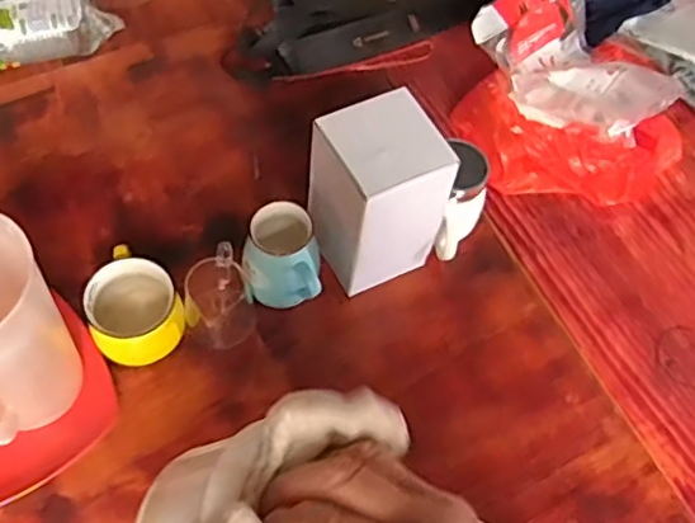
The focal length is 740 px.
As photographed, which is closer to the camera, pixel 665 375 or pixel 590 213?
pixel 665 375

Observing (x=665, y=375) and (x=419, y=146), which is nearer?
(x=419, y=146)

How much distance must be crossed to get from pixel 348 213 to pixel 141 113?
0.37 meters

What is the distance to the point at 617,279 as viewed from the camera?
2.881ft

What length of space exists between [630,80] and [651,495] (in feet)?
1.64

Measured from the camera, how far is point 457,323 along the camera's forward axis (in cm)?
82.9

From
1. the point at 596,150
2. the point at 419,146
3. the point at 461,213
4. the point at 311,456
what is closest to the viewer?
the point at 311,456

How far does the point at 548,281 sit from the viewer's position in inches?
34.21

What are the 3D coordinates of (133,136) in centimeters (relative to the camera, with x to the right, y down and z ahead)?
(-27.0, -15.8, 93.2)

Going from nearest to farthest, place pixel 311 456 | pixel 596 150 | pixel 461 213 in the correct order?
pixel 311 456 < pixel 461 213 < pixel 596 150

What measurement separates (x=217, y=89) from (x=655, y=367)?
635 mm

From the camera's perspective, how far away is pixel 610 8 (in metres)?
1.04

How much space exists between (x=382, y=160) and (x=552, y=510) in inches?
14.98

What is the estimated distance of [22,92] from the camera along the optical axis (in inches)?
37.62

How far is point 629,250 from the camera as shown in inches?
35.51

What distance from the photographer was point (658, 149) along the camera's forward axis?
92.8 centimetres

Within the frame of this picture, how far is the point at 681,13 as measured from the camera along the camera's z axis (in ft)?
3.53

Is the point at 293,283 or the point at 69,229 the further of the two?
the point at 69,229

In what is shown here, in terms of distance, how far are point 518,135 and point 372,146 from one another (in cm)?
29.3

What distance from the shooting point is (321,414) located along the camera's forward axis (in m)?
0.32

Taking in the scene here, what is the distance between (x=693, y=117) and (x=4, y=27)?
0.91m

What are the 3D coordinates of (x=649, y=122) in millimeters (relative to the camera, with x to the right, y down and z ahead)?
(393, -181, 961)

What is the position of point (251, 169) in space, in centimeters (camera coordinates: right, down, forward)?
(-11.8, -11.4, 91.4)
